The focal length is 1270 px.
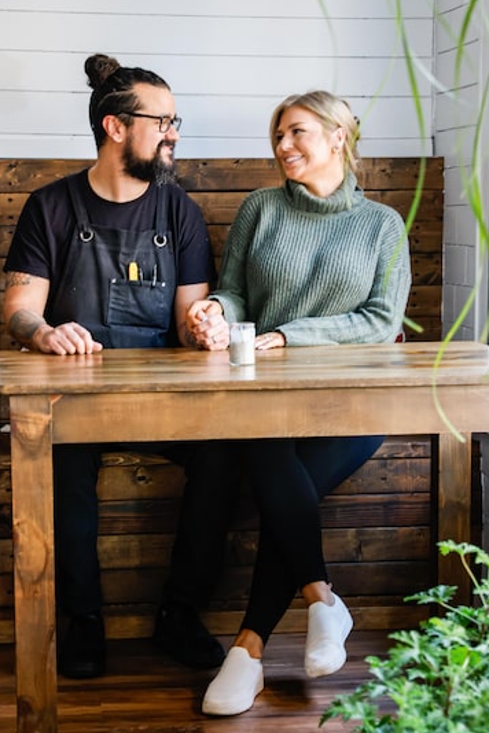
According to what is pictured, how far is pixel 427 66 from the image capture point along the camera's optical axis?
12.9ft

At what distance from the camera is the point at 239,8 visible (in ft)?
12.4

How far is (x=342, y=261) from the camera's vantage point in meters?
3.20

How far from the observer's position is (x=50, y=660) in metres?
2.46

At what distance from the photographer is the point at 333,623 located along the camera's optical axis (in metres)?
2.78

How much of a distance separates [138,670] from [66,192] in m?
1.22

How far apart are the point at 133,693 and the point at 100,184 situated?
1.29 metres

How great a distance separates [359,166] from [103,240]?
83cm

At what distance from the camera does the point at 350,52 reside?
12.7 feet

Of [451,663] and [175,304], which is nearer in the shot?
[451,663]

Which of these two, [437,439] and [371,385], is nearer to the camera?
[371,385]

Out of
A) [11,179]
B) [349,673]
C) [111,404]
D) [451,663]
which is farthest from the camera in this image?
[11,179]

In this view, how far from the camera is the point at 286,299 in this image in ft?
10.6

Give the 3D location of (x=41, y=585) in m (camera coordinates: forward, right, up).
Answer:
(2.45, -0.39, -0.43)

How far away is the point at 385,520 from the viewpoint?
326 centimetres

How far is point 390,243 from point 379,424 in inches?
32.2

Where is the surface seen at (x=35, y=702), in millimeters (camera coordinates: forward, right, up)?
(2469, -411, -659)

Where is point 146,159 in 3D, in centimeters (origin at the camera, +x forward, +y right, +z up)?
(326, -25, 53)

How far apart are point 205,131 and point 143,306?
774mm

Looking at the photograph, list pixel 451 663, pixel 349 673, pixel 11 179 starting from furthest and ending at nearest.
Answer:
pixel 11 179 > pixel 349 673 > pixel 451 663

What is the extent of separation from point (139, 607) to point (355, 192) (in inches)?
47.2

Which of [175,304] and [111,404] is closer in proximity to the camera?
[111,404]

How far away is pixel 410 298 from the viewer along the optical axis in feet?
12.6
